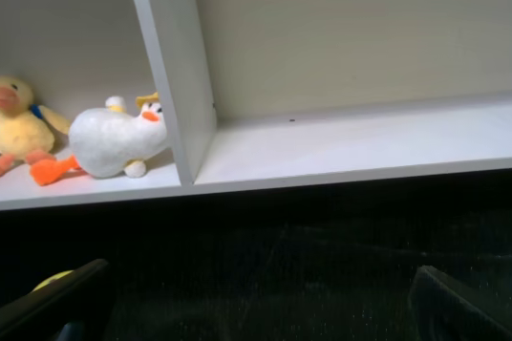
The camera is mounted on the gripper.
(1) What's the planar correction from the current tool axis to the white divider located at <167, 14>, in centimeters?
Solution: You'd move 9.0 cm left and 6.6 cm up.
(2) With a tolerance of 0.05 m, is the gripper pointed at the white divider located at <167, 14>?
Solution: Nope
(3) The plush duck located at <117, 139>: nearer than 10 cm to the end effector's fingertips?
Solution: Nope
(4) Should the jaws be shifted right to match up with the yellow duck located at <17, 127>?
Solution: Nope
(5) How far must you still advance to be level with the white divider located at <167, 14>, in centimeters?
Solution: 23.8 cm or so.
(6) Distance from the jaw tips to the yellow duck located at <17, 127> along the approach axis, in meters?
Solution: It's 0.298 m.
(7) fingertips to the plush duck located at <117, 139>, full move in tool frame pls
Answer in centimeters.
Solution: Shift 15.3 cm left, 4.8 cm down and 22.0 cm forward.
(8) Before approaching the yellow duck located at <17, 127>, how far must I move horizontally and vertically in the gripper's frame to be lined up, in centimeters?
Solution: Shift 32.0 cm left and 6.4 cm down.
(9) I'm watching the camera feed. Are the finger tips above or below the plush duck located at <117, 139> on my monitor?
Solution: In the camera image, the finger tips are below the plush duck located at <117, 139>.
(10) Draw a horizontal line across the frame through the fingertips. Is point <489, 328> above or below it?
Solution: In the frame, point <489, 328> is below the fingertips.
